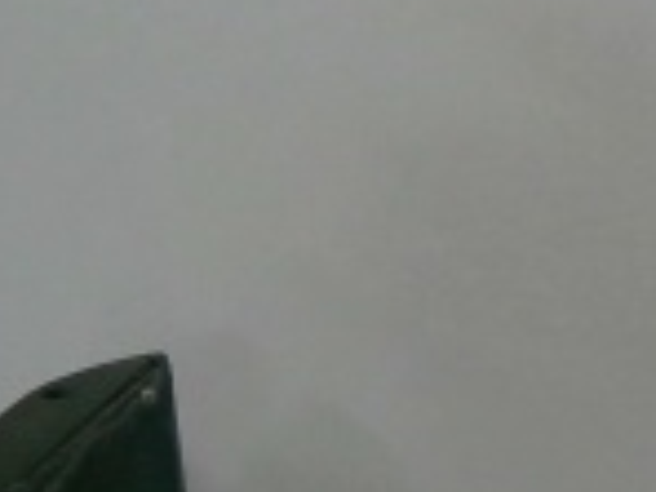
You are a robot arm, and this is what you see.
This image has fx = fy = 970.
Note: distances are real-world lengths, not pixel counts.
<question>How far would I have to move to get from the spot at pixel x=148, y=50 to the spot at pixel x=631, y=312 in a straight line? Reply in plain English.</question>
<answer>About 7.7 centimeters.</answer>
<question>Could you check if the spot at pixel x=627, y=90 is closer to the camera than 30 centimeters? Yes or no?</question>
<answer>yes</answer>
<question>Taking 5 centimeters as the threshold, is the spot at pixel x=631, y=312 beyond it from the camera? Yes or no?</question>
<answer>yes</answer>
<question>Depth to the spot at pixel x=542, y=135, please. Reply in plain English.</question>
<answer>Somewhere near 12.5 centimeters.</answer>
